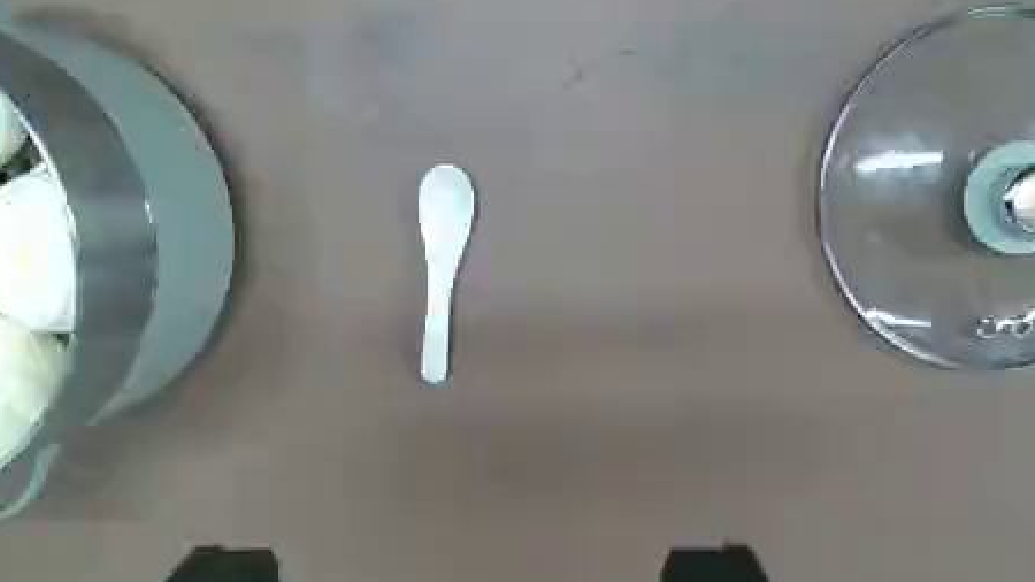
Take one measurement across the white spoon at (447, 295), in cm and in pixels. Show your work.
Real size ≈ 14.0 cm
Opposite edges: (447, 166), (447, 376)
Apparent size = 376 − 166 = 210 px
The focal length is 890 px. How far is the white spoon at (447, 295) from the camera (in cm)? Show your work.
Depth = focal length × real size / apparent size = 890 × 14.0 / 210 = 59.3 cm
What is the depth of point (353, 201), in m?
0.588
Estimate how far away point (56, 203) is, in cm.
41.6
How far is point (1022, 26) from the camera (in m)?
0.562
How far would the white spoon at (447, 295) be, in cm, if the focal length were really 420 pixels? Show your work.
Depth = focal length × real size / apparent size = 420 × 14.0 / 210 = 28.0 cm
